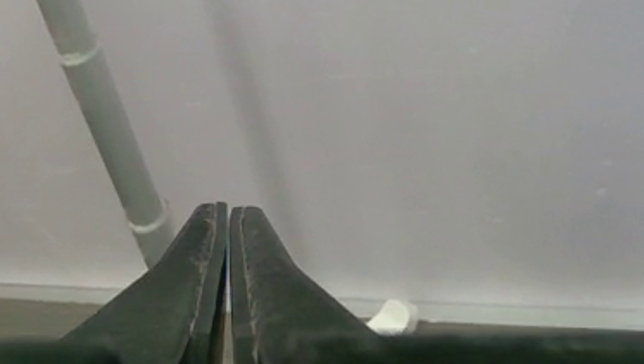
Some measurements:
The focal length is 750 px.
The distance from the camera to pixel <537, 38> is 525 mm.
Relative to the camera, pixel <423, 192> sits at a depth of 626 mm.
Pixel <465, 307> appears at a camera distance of 691 mm.
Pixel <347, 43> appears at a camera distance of 550 mm.
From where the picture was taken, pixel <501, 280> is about 672 mm away.
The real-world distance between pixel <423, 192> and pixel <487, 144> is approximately 70 mm.
